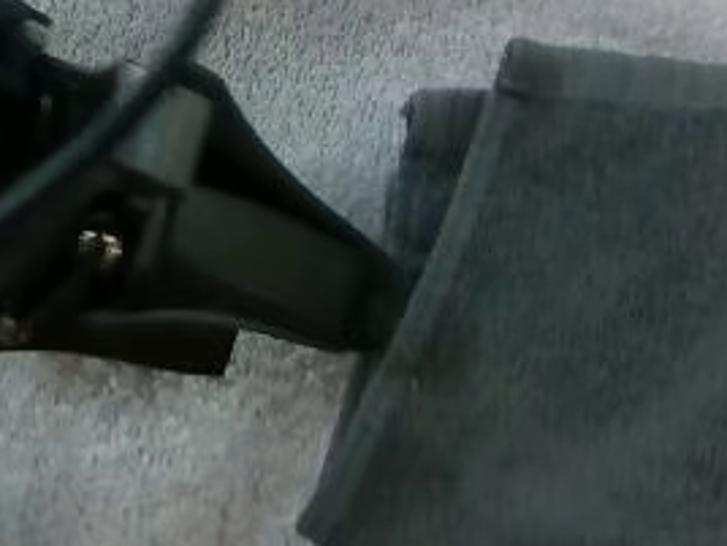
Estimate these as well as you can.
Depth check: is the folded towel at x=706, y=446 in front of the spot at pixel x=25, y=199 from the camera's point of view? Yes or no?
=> No.
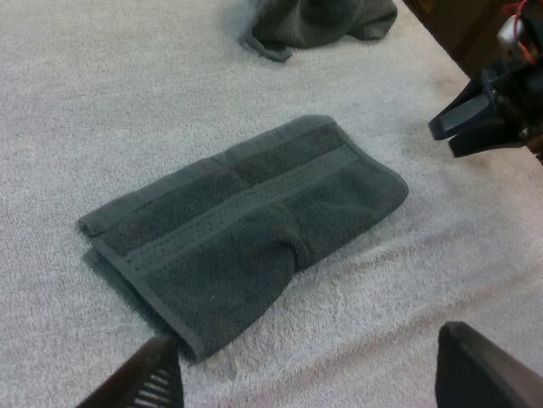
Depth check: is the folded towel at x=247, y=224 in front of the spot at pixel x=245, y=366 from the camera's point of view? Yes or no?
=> No.
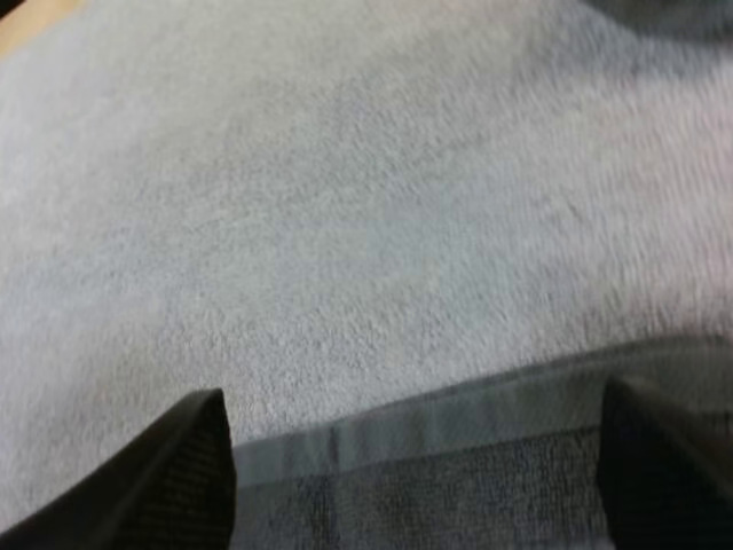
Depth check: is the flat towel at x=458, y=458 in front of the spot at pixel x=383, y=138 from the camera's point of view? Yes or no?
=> Yes.
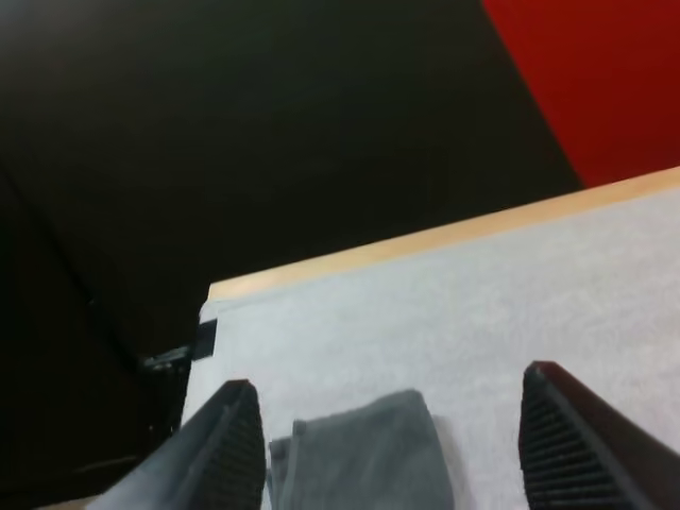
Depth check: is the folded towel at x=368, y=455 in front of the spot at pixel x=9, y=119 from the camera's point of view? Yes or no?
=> Yes.
